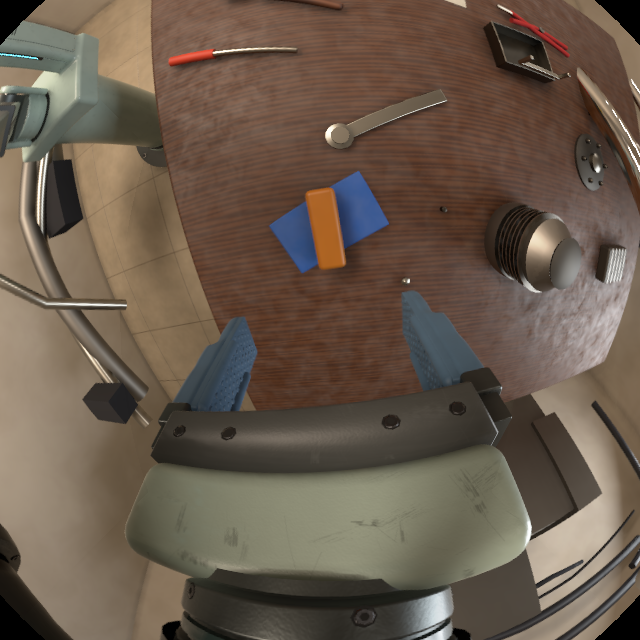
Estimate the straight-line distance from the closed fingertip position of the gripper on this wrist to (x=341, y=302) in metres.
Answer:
0.45

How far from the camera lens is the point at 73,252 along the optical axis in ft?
3.48

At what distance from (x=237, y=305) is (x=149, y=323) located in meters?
1.41

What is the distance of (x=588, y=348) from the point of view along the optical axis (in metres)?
0.66

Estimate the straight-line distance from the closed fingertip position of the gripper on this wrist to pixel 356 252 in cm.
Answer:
41.6

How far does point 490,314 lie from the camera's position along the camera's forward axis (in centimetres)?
59.9

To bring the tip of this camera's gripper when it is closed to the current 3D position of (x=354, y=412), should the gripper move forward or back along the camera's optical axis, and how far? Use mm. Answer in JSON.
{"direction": "back", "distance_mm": 91}

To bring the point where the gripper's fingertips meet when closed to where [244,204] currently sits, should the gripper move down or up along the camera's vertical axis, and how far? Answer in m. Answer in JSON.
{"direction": "up", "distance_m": 0.247}

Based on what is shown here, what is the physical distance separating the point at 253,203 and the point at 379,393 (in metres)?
0.62

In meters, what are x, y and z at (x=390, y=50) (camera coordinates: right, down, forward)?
(0.147, -0.563, 0.299)

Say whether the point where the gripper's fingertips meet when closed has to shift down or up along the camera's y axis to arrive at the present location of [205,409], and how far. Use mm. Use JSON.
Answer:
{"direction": "down", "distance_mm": 33}

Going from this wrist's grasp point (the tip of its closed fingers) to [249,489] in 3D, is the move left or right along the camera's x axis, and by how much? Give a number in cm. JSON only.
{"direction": "left", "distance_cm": 1.8}

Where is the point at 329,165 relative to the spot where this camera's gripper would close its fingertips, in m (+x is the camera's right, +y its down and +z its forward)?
(0.016, -0.312, 0.291)

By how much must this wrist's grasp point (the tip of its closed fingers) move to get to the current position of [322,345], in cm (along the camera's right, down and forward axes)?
(0.4, 6.3, 50.2)

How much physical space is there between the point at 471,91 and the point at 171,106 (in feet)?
2.20

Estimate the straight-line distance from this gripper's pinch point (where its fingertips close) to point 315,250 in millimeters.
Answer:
405

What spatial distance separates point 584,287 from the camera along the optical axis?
53.4 cm

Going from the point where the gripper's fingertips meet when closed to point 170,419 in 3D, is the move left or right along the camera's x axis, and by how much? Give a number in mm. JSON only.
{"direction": "left", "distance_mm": 52}

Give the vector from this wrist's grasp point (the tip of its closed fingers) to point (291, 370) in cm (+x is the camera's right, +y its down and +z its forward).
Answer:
(-8.3, 13.9, 54.7)

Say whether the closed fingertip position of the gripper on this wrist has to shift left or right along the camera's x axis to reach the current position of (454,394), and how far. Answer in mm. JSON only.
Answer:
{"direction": "right", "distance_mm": 33}
